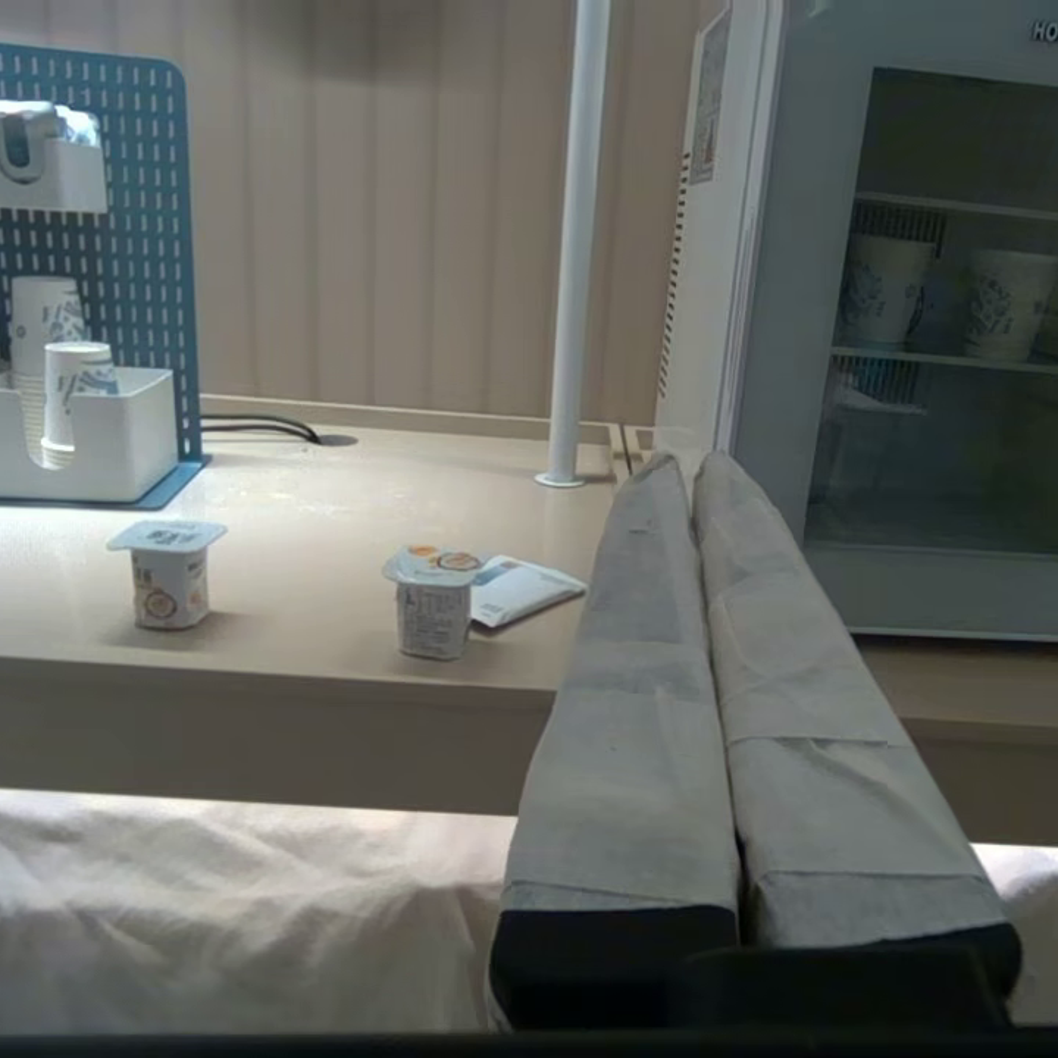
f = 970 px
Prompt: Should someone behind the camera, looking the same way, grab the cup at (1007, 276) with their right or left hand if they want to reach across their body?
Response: Left

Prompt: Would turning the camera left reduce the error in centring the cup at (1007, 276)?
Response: No

